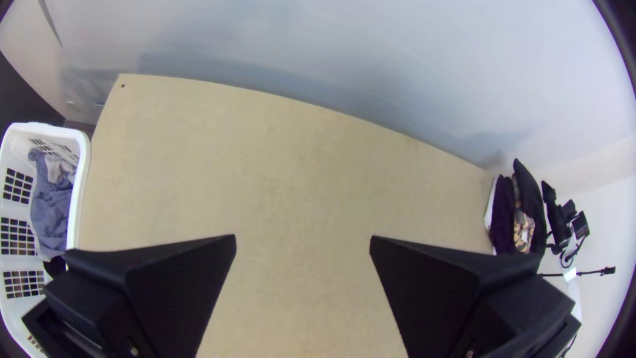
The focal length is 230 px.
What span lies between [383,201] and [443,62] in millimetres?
315

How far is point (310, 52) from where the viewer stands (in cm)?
40.4

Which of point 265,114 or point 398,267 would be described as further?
point 265,114

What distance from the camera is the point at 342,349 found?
314 millimetres

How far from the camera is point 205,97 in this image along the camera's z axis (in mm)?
328

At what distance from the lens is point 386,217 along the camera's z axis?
38.4cm

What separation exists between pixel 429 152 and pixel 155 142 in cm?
53.1

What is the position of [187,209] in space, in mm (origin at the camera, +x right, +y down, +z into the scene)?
(-161, 36, 292)

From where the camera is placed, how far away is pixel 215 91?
33.5cm

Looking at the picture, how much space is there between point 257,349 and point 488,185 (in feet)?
2.37

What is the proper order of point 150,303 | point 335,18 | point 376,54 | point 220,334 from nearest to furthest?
1. point 150,303
2. point 220,334
3. point 335,18
4. point 376,54

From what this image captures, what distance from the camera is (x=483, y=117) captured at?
47.5 cm

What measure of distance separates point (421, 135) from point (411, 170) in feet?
0.99

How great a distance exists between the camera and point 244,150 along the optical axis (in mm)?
332

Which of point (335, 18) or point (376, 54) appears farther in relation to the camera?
point (376, 54)

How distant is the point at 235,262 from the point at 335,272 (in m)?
0.15

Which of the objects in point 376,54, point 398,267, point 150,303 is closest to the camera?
point 150,303

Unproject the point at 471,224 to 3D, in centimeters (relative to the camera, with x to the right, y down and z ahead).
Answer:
(43.5, 10.6, 46.4)

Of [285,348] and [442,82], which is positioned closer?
[285,348]

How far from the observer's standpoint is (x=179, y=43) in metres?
0.37

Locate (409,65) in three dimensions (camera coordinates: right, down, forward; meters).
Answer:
(0.222, -0.243, 0.389)

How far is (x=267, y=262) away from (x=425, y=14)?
46.9 centimetres

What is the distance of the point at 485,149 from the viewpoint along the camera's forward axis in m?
0.63
